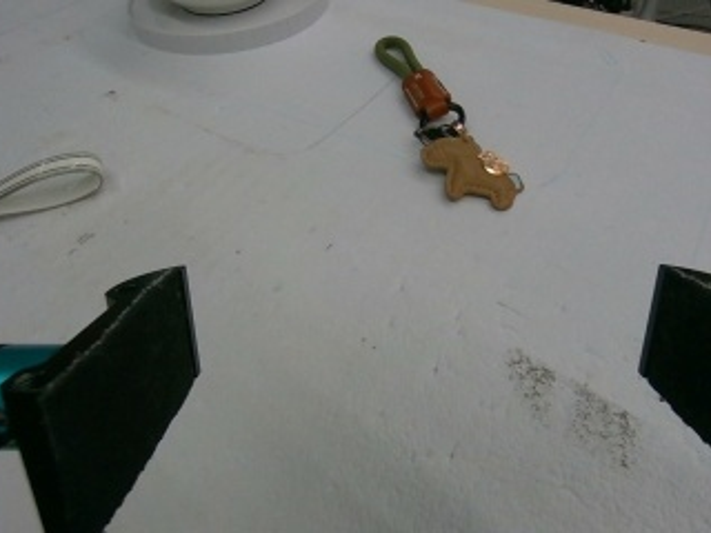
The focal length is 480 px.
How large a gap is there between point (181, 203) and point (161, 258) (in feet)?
0.130

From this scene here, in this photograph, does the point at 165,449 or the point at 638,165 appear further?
the point at 638,165

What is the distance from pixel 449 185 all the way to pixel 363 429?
0.437ft

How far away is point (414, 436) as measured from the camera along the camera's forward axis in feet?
0.575

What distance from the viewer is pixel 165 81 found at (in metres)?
0.348

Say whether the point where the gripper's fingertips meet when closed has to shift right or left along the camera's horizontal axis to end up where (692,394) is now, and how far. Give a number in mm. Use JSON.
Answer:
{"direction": "right", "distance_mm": 46}

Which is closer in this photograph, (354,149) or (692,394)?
(692,394)

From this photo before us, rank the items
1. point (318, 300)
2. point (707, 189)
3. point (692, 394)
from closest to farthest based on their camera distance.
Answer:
point (692, 394), point (318, 300), point (707, 189)

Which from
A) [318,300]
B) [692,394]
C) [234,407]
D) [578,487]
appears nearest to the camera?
[692,394]

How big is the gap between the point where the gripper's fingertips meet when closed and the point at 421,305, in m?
0.101

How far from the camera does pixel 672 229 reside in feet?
0.750

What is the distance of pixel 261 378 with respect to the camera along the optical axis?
0.194 meters

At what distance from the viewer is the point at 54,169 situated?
10.10 inches

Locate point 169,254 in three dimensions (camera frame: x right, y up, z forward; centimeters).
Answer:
(-9.1, 0.6, 24.0)

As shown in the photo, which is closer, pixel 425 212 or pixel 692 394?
pixel 692 394

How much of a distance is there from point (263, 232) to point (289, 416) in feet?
0.325

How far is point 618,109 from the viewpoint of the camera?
11.48 inches

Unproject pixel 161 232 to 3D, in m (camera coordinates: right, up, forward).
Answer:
(-0.100, 0.018, 0.250)

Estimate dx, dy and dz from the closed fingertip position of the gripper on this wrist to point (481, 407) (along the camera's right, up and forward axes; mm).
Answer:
(36, -47, 68)

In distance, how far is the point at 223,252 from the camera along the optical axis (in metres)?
0.239

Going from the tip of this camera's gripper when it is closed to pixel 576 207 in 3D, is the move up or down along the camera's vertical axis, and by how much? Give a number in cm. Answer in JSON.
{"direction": "up", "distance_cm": 3.6}

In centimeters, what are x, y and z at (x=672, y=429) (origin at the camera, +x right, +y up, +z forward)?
(11.4, -5.9, 17.0)

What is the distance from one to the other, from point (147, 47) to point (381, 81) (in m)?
0.195

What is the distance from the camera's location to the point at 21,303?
22.6 centimetres

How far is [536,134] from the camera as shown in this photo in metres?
0.281

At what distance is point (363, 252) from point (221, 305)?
7.0cm

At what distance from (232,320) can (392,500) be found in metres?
0.100
